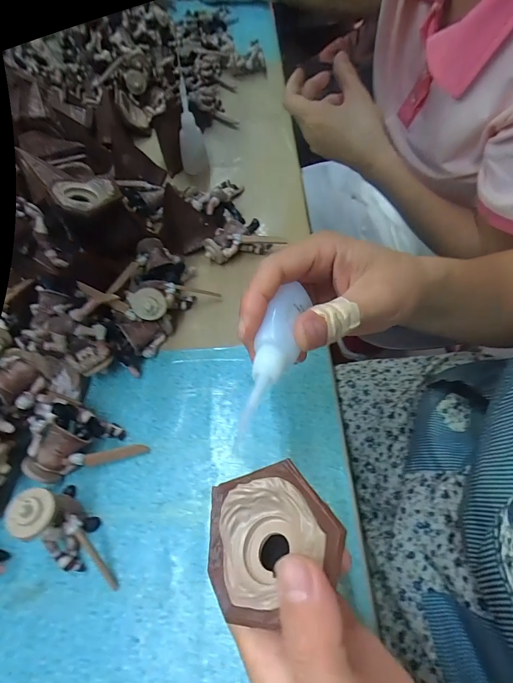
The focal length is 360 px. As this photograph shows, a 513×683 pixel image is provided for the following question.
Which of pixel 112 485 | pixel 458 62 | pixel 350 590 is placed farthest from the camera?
pixel 458 62

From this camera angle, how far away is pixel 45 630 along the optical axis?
0.23 meters

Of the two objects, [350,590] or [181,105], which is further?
[181,105]

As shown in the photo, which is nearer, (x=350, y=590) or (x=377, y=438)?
(x=350, y=590)

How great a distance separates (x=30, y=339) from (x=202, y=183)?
30.2 cm

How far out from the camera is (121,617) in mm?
225

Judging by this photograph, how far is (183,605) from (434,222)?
0.43m

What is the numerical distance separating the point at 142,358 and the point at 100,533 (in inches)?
5.38

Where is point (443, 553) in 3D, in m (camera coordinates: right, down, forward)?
(0.168, 0.190, 0.320)

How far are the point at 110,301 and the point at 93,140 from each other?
26.2 centimetres

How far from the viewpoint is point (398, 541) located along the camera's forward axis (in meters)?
0.35

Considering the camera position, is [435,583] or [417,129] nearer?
[435,583]

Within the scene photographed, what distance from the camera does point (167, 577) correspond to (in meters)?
0.23

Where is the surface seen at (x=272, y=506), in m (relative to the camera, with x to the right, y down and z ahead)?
(0.007, 0.078, 0.169)

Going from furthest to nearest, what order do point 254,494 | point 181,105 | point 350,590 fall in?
point 181,105 > point 350,590 > point 254,494

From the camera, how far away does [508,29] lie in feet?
0.94

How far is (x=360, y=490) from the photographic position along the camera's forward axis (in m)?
0.43

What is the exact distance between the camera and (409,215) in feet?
1.32

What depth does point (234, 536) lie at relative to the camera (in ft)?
0.56

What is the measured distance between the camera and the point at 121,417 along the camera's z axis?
0.29 metres

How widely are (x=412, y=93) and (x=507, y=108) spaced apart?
0.14 metres

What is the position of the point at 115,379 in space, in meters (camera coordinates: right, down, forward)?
(-0.124, 0.034, 0.311)

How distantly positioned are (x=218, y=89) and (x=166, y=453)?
580 mm
